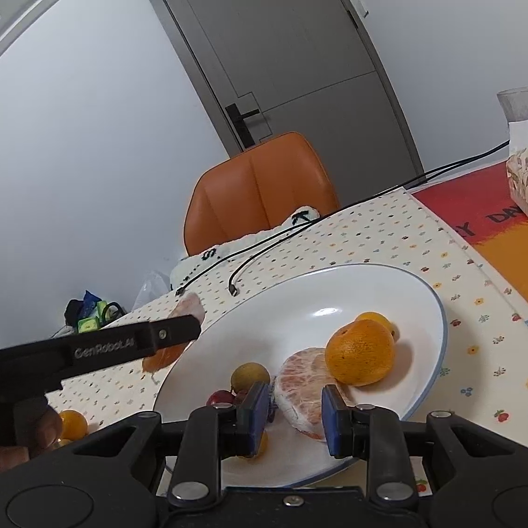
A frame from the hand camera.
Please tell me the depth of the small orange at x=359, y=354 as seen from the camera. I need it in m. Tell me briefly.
Measured from the camera, the small orange at x=359, y=354 is 0.191 m away.
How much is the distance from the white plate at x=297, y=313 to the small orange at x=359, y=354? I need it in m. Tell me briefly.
Straight-line distance, the white plate at x=297, y=313 to the small orange at x=359, y=354: 0.110 m.
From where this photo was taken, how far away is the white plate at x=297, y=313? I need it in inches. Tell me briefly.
The white plate at x=297, y=313 is at a depth of 11.6 in.
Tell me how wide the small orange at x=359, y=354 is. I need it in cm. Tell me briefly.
To fit around the small orange at x=359, y=354, the fingers should spread 4.1 cm.
